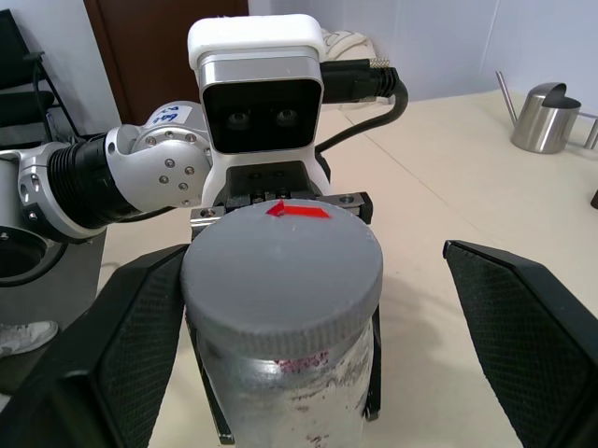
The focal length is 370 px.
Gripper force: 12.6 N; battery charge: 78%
<question>How far does the lid at <281, 267> lie from the point of view of this shot?</question>
<answer>~8.8 cm</answer>
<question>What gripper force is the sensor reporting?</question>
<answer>12.6 N</answer>
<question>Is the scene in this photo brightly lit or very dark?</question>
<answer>Brightly lit</answer>
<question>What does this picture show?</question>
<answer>A robot arm's gripper holds a clear container with a grey lid over a pale tabletop, with black gripper fingers in the foreground and a metal pot in the background.</answer>
